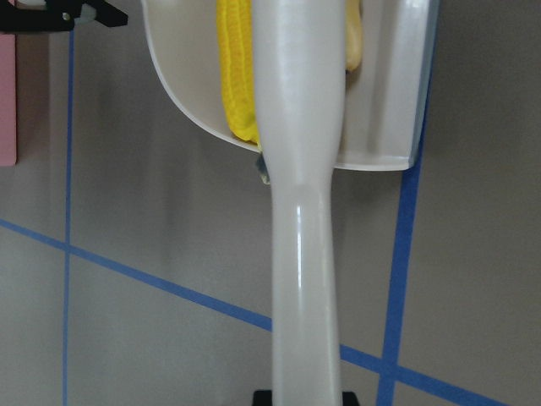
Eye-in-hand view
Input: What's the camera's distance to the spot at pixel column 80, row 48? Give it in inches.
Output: 16.9 inches
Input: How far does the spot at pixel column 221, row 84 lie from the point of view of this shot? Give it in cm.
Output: 24.3 centimeters
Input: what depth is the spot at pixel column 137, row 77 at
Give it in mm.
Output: 374 millimeters
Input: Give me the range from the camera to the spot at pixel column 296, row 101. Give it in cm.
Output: 13.1 centimeters
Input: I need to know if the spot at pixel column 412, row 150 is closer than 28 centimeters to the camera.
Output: yes
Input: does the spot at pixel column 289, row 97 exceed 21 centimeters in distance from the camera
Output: no
